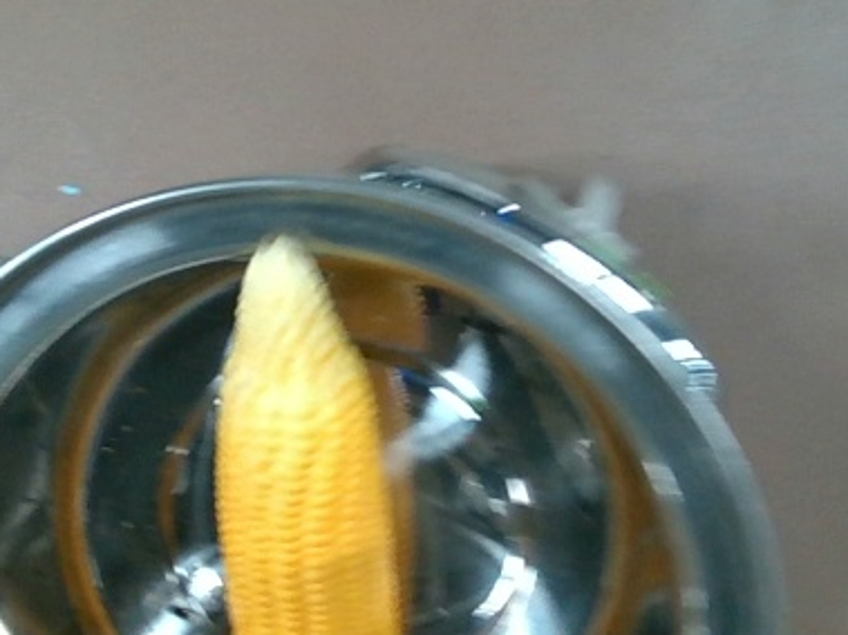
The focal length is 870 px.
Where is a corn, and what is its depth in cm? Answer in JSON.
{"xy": [303, 488], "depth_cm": 23.3}
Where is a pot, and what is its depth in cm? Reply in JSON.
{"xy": [34, 463], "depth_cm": 25.8}
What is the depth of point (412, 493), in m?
0.284
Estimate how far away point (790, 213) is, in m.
0.312
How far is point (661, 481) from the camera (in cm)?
20.8
